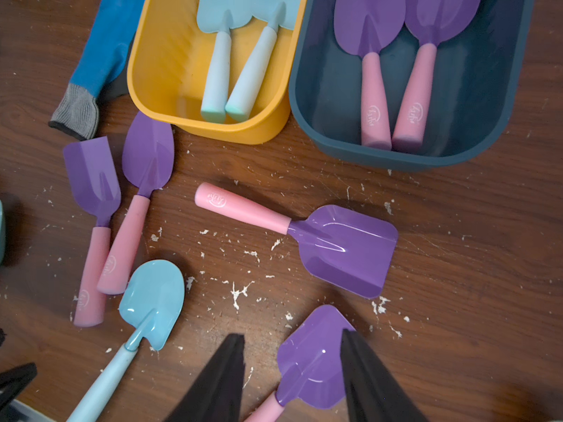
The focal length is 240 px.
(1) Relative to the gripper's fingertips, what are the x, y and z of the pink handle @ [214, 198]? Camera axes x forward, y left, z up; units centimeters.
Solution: (15.3, 7.1, 6.4)
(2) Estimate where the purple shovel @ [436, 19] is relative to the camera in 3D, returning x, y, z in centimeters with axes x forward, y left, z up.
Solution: (23.6, -15.4, 17.9)
